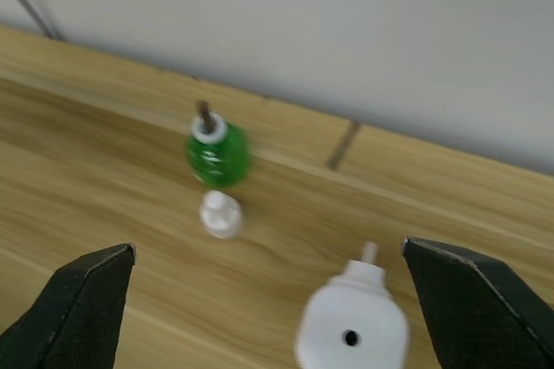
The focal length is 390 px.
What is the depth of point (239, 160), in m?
0.271
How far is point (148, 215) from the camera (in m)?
0.287
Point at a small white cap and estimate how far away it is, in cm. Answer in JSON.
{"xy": [221, 212], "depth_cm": 25.5}
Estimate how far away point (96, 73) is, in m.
0.347
